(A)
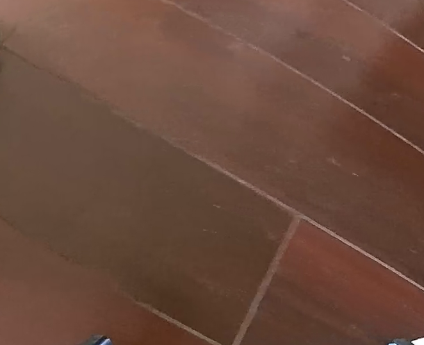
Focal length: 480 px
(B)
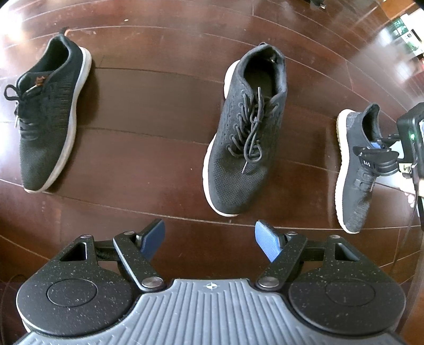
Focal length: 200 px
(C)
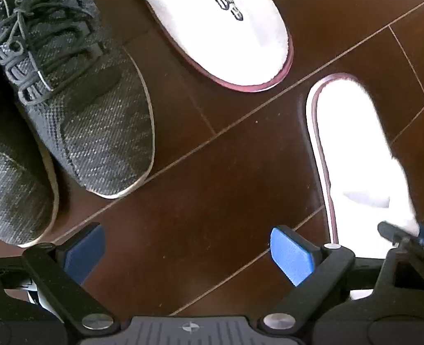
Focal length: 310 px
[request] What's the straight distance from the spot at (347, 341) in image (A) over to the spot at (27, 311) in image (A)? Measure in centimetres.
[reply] 24.8cm
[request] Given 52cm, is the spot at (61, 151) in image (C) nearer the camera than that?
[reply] yes
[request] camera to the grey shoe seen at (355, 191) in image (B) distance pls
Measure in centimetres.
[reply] 28.8cm
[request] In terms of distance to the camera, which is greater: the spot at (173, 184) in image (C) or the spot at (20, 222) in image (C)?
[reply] the spot at (173, 184) in image (C)
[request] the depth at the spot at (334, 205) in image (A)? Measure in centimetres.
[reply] 39.7cm
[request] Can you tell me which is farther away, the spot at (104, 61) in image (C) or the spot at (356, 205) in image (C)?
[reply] the spot at (356, 205) in image (C)
